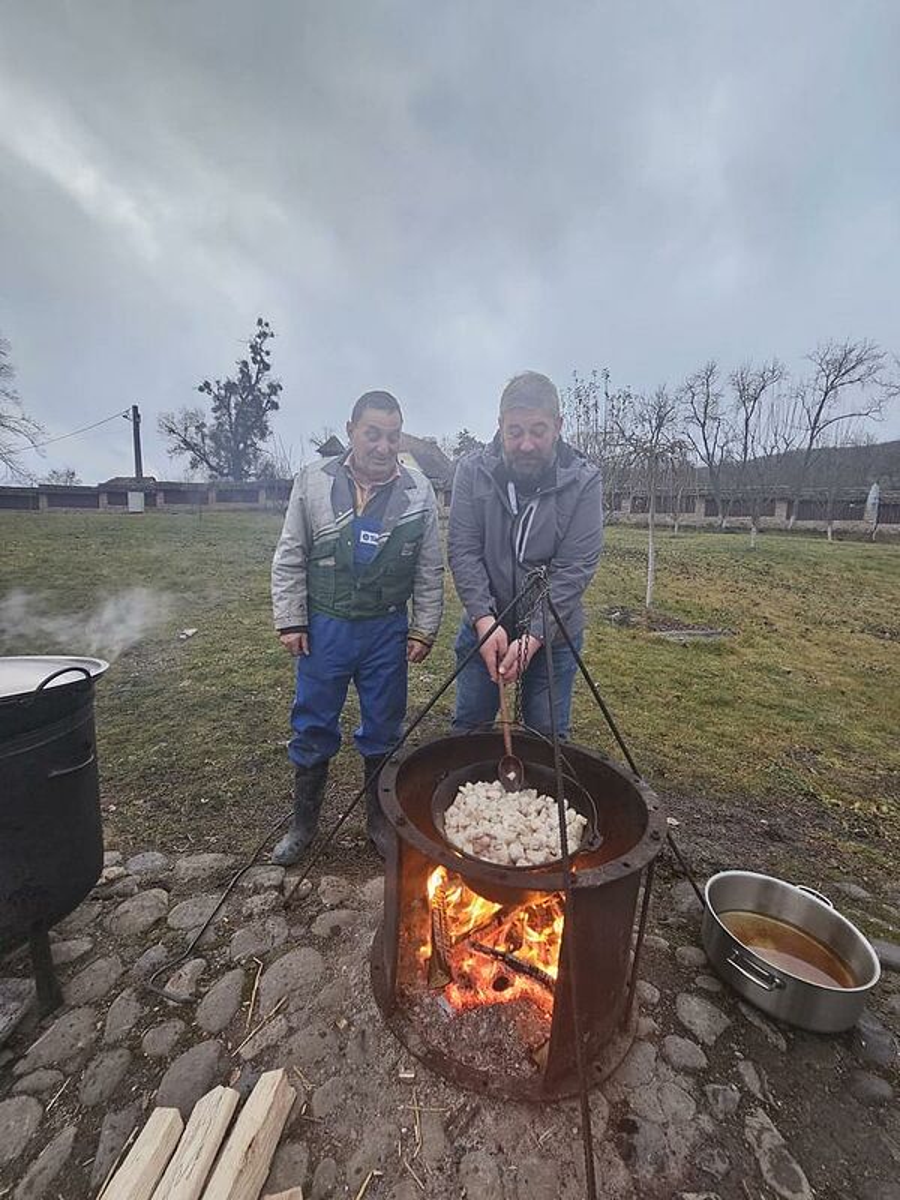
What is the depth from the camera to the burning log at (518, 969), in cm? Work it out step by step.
Edge pixels: (470, 944), (554, 984)
True size across the line of sight ≈ 34.3 cm
Apparent size = √((554 − 470)² + (984 − 944)²) = 93 px
Focal length ≈ 550 px
Distance = focal length × true size / apparent size = 550 × 34.3 / 93 = 202.8 cm
